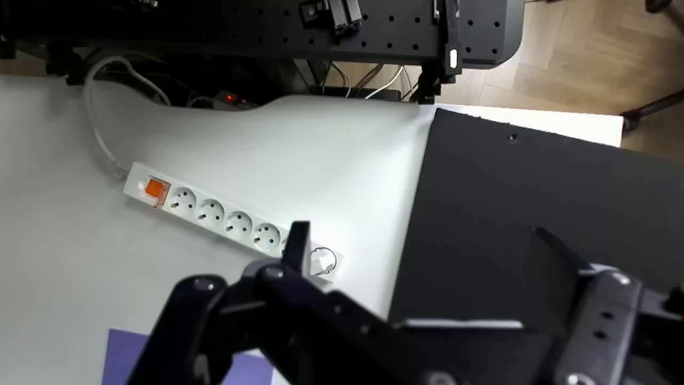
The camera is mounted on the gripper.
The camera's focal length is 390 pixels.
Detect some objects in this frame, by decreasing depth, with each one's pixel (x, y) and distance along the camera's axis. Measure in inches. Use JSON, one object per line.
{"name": "purple paper sheet", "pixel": [123, 349], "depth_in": 23.8}
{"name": "black flat panel", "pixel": [482, 184], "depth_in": 22.6}
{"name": "white power strip", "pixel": [156, 189], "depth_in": 21.7}
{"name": "black flat panel", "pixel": [404, 31], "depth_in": 18.5}

